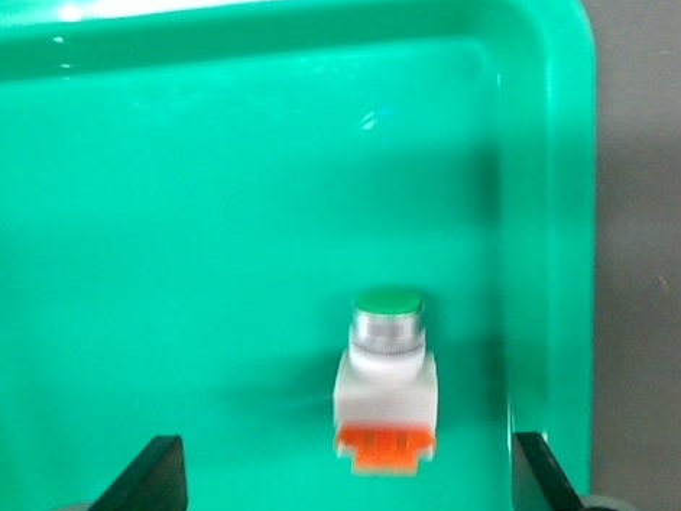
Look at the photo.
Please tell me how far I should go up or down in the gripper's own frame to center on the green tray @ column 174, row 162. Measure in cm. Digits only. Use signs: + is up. 9.4
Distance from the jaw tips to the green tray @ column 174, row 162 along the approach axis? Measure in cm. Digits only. 4.7
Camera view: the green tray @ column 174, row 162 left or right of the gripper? left
